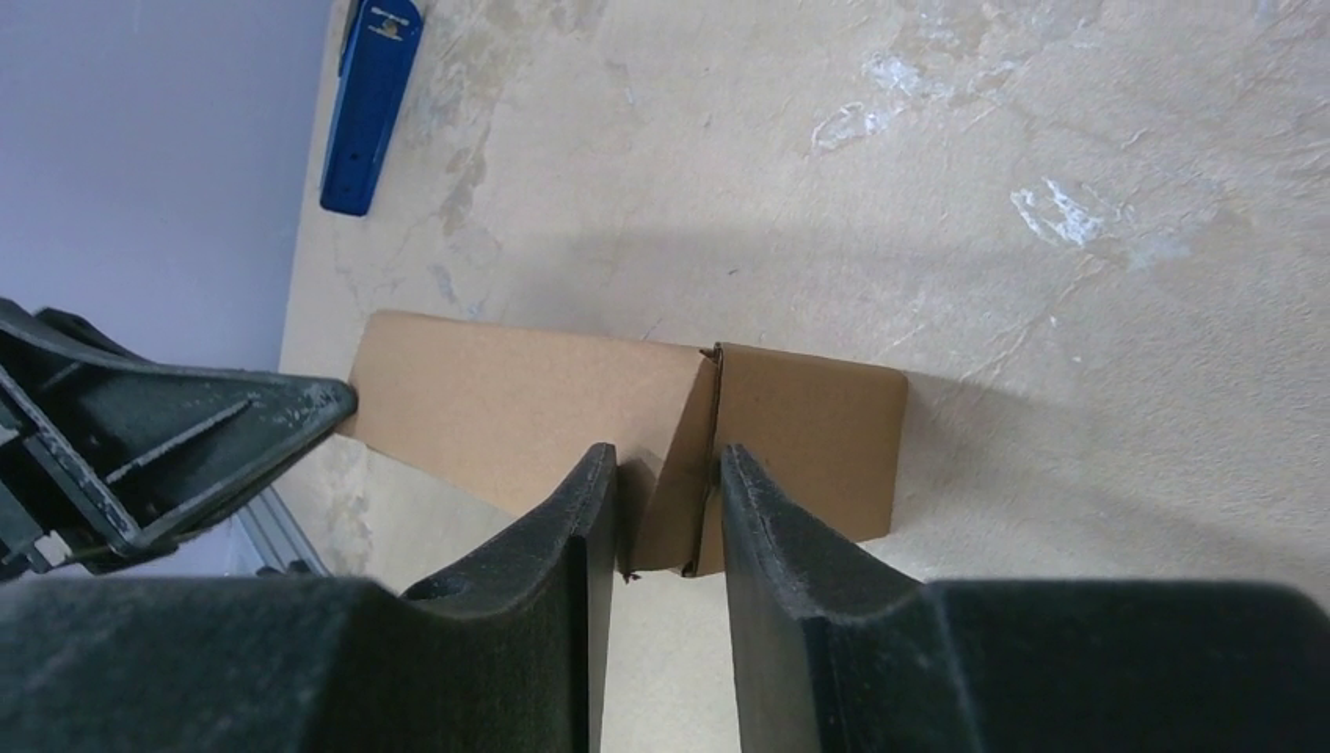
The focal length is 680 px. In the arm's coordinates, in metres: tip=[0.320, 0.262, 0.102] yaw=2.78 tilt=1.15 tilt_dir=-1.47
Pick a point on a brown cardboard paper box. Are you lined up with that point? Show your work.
Brown cardboard paper box: at (491, 399)
Where the gripper would land if lowered vertically: (670, 457)
Gap right in the image ≈ -0.062 m
Gap up in the image ≈ 0.014 m
Image right, in the arm's axes = (cos(yaw), sin(yaw)) = (cos(2.78), sin(2.78)) = (-0.935, 0.354)
Image up, in the arm's axes = (-sin(yaw), cos(yaw)) = (-0.354, -0.935)
Move = gap right · image right + gap up · image up = -0.062 · (-0.935, 0.354) + 0.014 · (-0.354, -0.935) = (0.053, -0.035) m
New position = tip + move = (0.320, 0.262) + (0.053, -0.035) = (0.373, 0.227) m
Distance to move = √(0.053² + (-0.035)²) = 0.064 m
Lined up (within 0.02 m)? 0.064 ≥ 0.02, so no
